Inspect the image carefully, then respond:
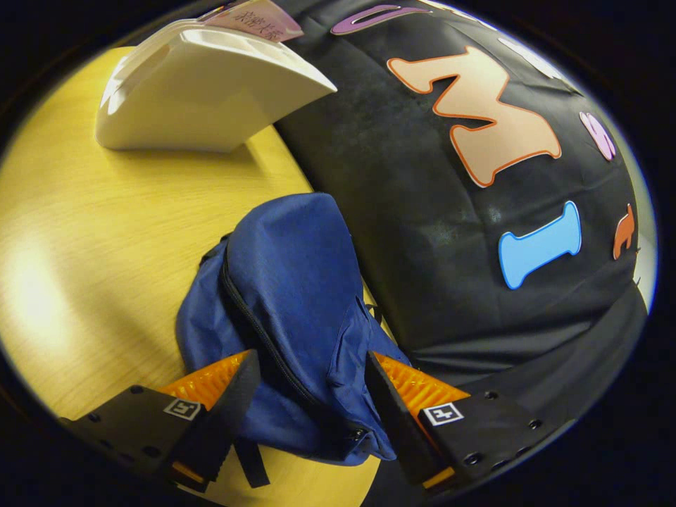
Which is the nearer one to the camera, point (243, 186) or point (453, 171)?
point (243, 186)

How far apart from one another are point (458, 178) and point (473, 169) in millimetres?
43

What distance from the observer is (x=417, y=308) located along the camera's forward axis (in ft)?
1.740

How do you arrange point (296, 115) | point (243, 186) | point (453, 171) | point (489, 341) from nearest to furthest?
1. point (243, 186)
2. point (453, 171)
3. point (296, 115)
4. point (489, 341)

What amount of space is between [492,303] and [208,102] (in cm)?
67.3

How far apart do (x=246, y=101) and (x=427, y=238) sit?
0.434 m

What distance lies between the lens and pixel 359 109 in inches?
15.51

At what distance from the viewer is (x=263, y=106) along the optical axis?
0.187 meters

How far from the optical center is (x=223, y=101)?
142 millimetres

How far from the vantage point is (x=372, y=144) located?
42.4 centimetres

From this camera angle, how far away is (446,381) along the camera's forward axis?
60.1 centimetres

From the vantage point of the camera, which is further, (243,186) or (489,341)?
(489,341)

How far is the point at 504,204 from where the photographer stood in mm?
381

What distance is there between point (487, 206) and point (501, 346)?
1.532 feet

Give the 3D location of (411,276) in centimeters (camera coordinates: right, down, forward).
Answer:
(17.3, 6.0, 50.7)

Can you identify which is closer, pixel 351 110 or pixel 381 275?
pixel 351 110

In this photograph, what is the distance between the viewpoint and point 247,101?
0.527 ft

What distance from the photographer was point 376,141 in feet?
1.373

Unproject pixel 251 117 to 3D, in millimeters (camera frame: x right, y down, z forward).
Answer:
(-95, -179, 201)

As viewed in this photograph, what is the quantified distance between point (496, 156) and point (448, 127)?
12.2 centimetres

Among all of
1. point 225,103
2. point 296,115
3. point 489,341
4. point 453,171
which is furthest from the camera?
point 489,341

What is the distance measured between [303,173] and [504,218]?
1.551 ft

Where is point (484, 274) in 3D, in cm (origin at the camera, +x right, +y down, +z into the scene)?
(34.5, 5.2, 44.7)
